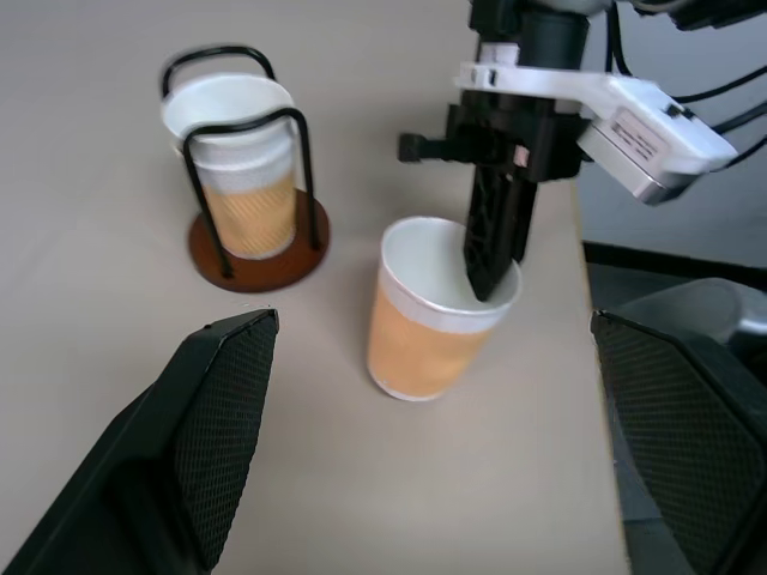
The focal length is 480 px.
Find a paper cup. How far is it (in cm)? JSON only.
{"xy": [429, 326], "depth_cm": 21.4}
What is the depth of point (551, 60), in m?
0.198
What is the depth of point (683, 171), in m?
0.162
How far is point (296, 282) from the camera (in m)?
0.321
